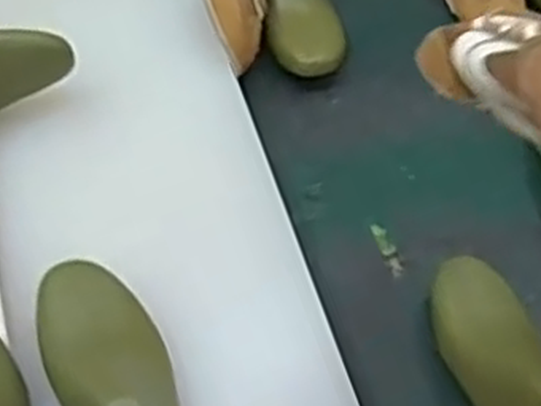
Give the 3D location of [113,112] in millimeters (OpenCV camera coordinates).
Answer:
(-140, -81, 866)

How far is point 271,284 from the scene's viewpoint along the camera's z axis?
28.42 inches

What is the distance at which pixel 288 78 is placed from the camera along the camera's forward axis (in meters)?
0.945

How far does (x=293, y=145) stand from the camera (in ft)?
2.901

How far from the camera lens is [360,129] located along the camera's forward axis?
35.23 inches

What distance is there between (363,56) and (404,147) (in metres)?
0.130

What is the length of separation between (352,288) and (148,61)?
0.304m

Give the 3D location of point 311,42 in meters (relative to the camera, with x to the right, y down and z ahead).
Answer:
(0.040, -0.157, 0.936)

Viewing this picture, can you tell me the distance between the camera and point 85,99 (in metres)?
0.872

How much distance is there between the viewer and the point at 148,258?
0.746 m

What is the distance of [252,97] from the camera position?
0.928m

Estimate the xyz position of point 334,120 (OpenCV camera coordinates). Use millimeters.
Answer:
(62, -78, 906)

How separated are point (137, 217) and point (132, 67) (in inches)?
7.34

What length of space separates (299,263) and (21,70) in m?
0.282

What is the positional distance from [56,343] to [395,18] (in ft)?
1.734

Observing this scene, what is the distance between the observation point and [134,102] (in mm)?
875

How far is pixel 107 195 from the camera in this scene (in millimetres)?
794

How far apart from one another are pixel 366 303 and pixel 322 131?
0.669 ft
